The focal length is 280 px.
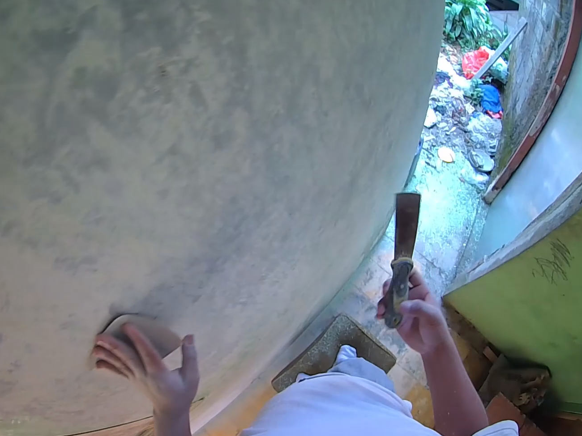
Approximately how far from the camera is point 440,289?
1617mm

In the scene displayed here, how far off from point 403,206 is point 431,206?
184.0 cm

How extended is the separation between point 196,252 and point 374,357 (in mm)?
1324

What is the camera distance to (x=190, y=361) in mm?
291

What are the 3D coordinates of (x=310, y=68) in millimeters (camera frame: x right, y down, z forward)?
(26, -152, 252)

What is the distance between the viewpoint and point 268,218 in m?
0.36

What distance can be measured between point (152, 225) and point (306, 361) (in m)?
1.29

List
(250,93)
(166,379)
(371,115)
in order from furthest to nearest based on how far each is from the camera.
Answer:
1. (371,115)
2. (166,379)
3. (250,93)

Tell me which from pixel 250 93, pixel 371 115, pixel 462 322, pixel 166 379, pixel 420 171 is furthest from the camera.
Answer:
pixel 420 171

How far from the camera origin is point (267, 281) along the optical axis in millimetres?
505

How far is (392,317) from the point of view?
0.35m

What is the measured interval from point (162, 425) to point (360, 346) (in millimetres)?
1219

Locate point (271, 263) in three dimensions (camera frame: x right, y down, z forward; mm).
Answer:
(-33, 80, 474)

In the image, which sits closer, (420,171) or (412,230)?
(412,230)

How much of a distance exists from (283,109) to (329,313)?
5.276ft

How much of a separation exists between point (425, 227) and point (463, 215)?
0.36m

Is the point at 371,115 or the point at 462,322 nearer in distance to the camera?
the point at 371,115

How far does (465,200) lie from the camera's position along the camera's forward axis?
1840 mm

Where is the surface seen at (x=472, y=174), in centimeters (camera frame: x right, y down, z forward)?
(150.1, -37.1, 187.1)

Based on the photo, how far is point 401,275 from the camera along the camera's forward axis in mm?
341

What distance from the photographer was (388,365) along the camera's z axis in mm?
1224

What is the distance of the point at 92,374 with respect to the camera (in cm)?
22.3
